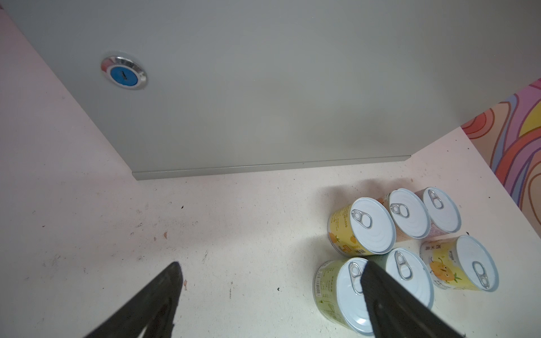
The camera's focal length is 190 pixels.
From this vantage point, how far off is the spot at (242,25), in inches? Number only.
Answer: 5.0
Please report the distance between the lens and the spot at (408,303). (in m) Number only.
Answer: 0.067
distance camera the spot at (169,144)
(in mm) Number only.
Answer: 220
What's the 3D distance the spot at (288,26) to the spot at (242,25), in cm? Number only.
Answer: 3.3
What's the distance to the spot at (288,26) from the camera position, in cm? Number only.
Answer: 13.3
